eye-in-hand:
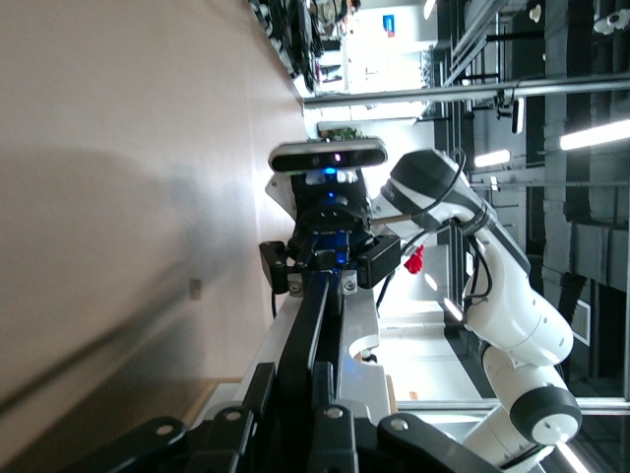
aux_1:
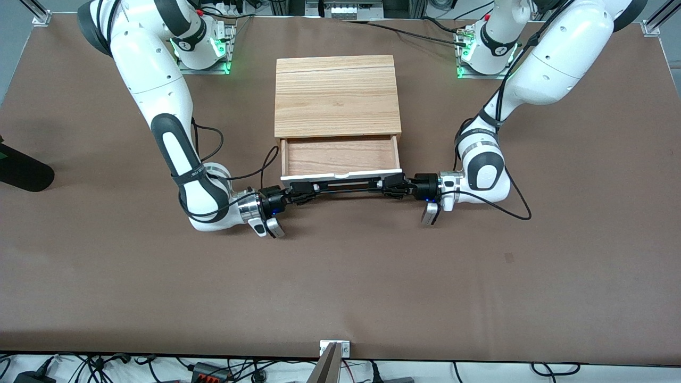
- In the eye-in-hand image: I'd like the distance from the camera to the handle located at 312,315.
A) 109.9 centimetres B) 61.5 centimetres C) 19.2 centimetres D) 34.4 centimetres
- C
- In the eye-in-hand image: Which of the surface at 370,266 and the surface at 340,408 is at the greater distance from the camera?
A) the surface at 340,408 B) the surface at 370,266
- B
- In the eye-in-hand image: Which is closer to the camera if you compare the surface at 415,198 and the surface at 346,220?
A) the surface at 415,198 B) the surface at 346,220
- B
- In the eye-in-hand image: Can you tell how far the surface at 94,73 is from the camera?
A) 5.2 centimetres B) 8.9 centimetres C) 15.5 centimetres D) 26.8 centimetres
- D
